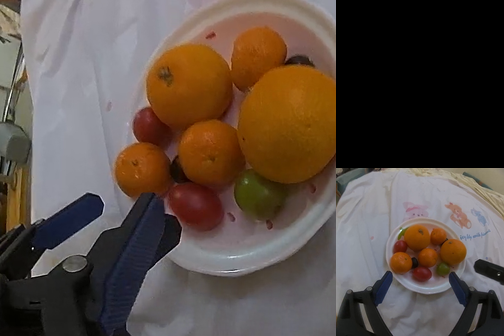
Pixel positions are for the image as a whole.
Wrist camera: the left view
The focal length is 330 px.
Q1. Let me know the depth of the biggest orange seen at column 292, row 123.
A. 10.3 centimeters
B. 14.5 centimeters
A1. B

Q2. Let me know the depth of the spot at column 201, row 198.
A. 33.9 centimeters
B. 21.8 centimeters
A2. B

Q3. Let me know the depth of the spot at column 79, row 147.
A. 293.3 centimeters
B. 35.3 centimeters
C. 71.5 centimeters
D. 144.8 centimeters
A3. B

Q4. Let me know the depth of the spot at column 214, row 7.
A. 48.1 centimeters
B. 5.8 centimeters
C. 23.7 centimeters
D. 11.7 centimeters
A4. C

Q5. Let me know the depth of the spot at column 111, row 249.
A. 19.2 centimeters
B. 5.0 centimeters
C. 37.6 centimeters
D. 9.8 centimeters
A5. D

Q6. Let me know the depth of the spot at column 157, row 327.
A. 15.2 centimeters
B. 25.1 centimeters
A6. B

